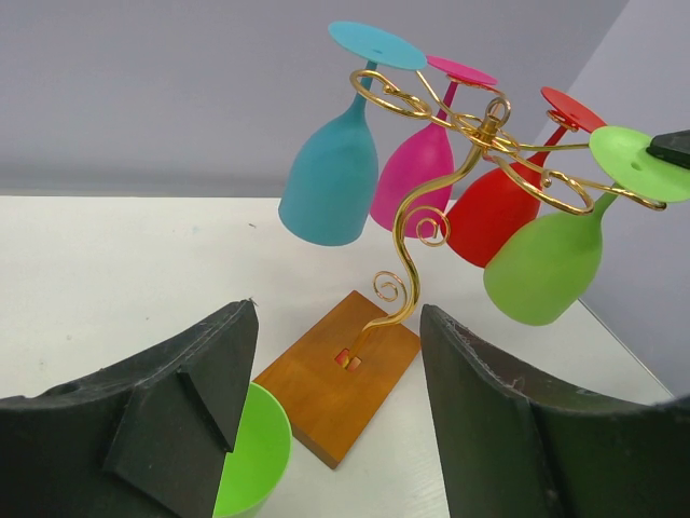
Looking through the camera, the spot at pixel (36, 330) is about forty-two centimetres away.
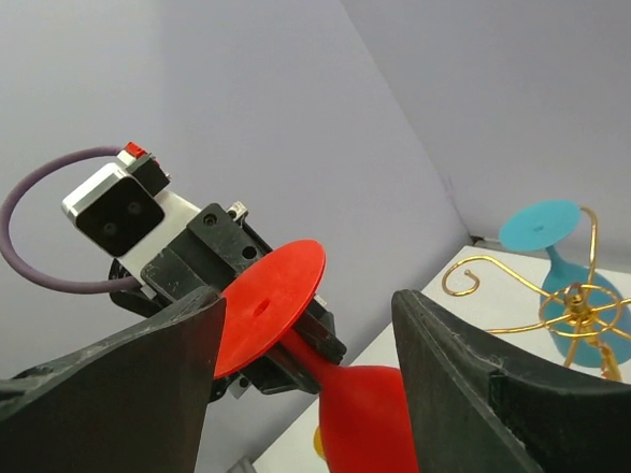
Looking through the camera, the spot at pixel (159, 385) is about nine centimetres away.
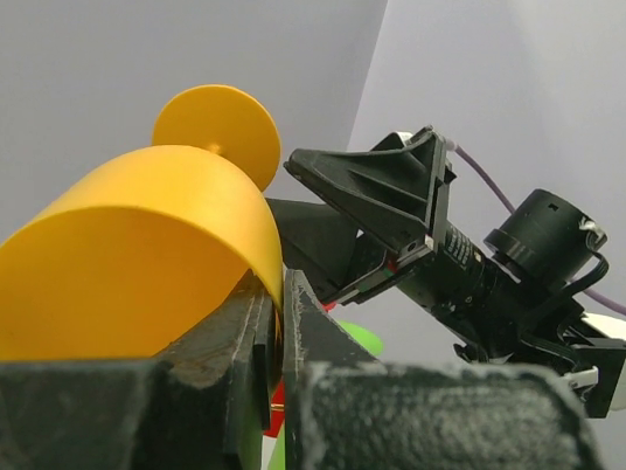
Looking through the camera, the spot at pixel (271, 59) is about eighty-one centimetres away.
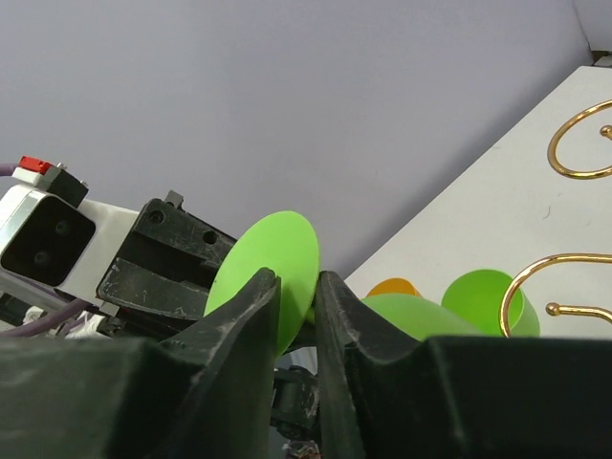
Looking through the camera, the spot at pixel (588, 279) is about forty-seven centimetres away.
